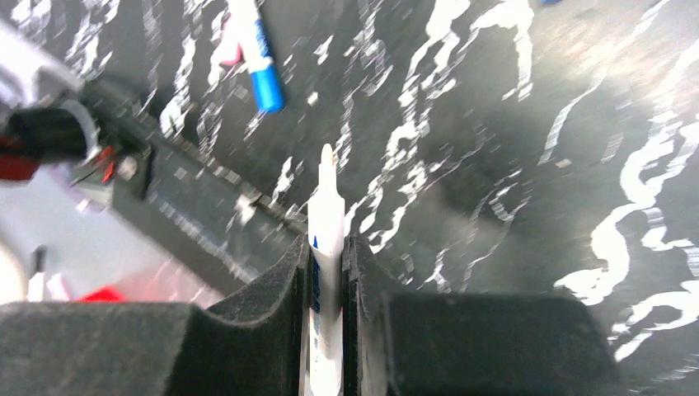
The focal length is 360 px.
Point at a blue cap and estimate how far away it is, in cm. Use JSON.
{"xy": [265, 80], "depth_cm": 26.1}
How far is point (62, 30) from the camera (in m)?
0.378
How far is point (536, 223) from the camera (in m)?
0.214
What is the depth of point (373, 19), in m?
0.228
